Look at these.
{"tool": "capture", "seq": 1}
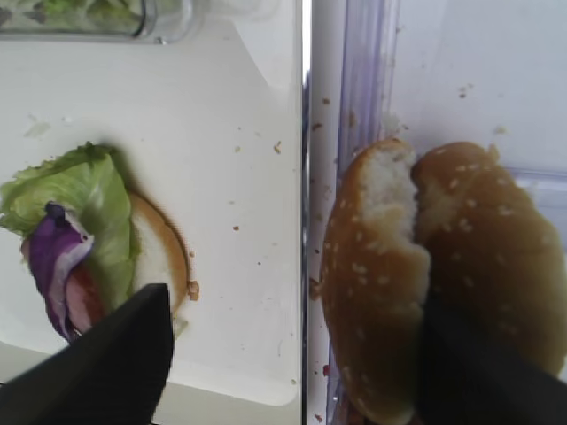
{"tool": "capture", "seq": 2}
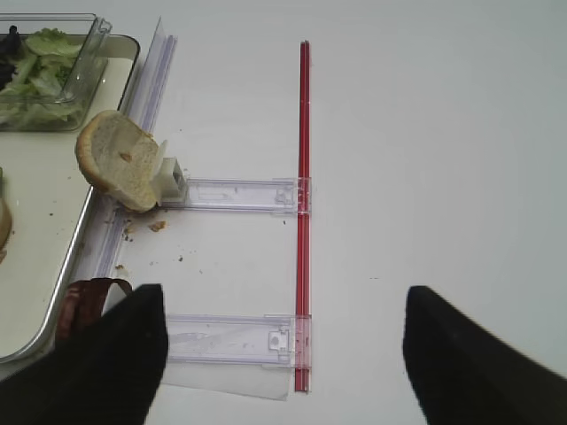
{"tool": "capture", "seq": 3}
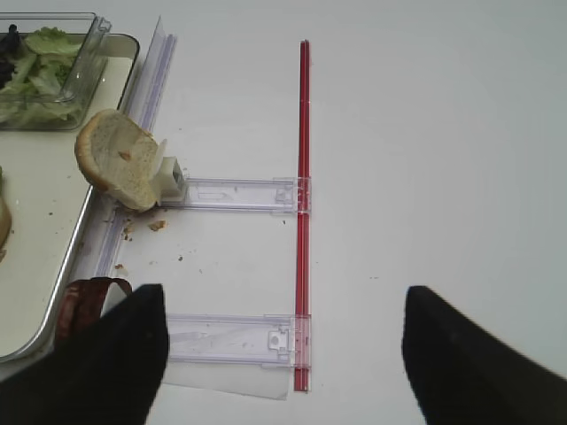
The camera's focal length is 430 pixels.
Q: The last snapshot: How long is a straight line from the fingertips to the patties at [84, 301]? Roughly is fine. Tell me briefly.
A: roughly 22 cm
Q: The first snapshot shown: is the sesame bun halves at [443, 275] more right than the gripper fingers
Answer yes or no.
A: Yes.
